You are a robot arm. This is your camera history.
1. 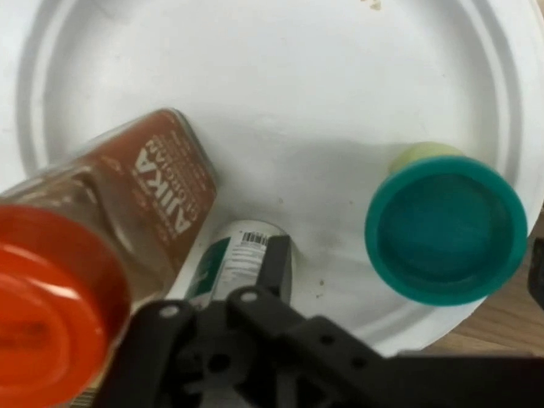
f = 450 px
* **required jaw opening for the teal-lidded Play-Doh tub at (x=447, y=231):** 5cm.
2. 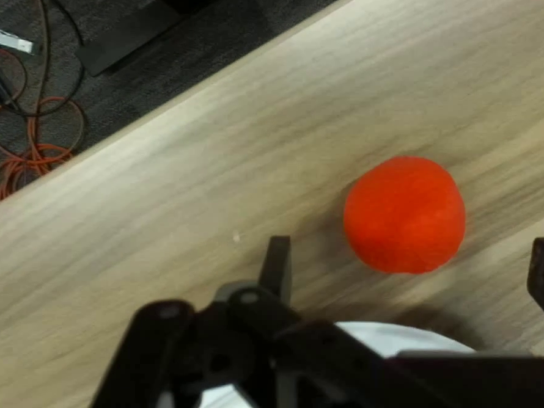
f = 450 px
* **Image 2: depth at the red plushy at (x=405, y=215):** 14cm.
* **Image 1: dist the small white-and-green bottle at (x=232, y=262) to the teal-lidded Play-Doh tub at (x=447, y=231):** 8cm.
